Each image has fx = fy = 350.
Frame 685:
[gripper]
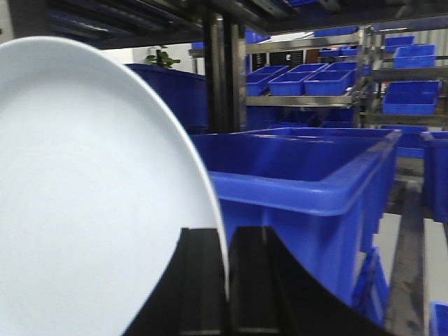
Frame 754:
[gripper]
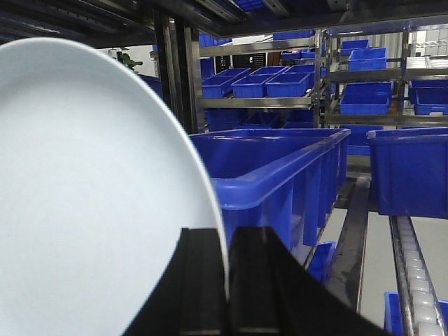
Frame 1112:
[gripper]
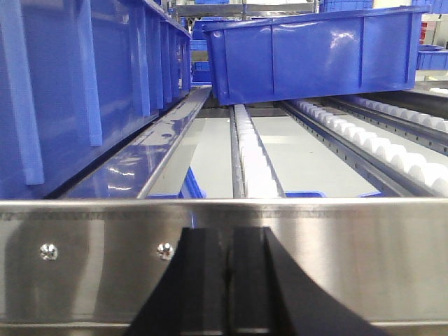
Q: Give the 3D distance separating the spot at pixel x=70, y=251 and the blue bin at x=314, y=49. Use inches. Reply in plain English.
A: The distance separating the spot at pixel x=70, y=251 and the blue bin at x=314, y=49 is roughly 26.8 inches.
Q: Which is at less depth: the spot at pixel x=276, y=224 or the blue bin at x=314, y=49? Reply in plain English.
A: Checking the spot at pixel x=276, y=224 against the blue bin at x=314, y=49, the one with less depth is the spot at pixel x=276, y=224.
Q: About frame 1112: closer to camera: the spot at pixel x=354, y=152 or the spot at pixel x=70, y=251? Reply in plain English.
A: Of the two, the spot at pixel x=354, y=152 and the spot at pixel x=70, y=251, the one nearest the camera is the spot at pixel x=70, y=251.
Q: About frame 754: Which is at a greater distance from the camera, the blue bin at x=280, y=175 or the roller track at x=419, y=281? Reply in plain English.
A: Comparing the roller track at x=419, y=281 and the blue bin at x=280, y=175, the more distant object is the roller track.
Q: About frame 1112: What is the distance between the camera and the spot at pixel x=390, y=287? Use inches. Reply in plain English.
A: The photo places the spot at pixel x=390, y=287 at a depth of 6.3 inches.
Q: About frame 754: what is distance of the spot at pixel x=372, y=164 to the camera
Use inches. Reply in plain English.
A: The distance from the camera to the spot at pixel x=372, y=164 is 30.5 inches.
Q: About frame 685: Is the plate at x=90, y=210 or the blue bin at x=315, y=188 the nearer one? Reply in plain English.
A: Of the plate at x=90, y=210 and the blue bin at x=315, y=188, the camera is closer to the plate.
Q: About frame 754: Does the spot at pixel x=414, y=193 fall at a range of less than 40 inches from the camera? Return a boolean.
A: True
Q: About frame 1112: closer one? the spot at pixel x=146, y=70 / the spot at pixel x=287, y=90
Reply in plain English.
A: In the comparison between the spot at pixel x=146, y=70 and the spot at pixel x=287, y=90, the closer to the camera is the spot at pixel x=146, y=70.
